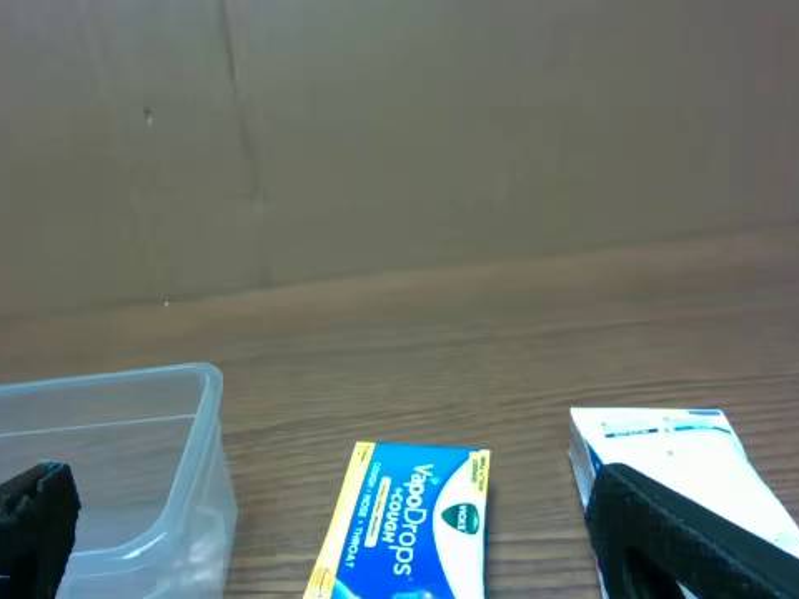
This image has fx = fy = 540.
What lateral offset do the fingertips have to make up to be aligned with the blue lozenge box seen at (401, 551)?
Right by 3.6 centimetres.
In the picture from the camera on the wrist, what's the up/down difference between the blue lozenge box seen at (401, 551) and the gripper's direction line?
Down by 14.6 centimetres.
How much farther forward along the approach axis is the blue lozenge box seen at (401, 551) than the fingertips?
11.2 centimetres.
